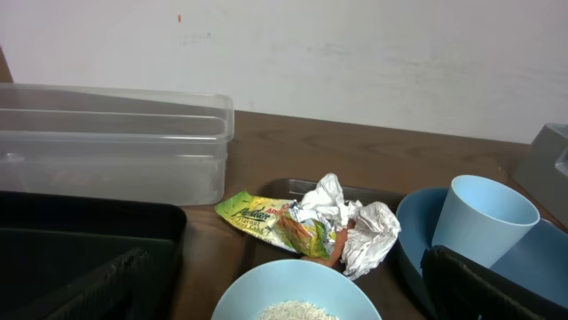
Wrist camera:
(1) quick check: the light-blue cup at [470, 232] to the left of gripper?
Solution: Nope
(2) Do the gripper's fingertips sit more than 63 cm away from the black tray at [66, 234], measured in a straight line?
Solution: Nope
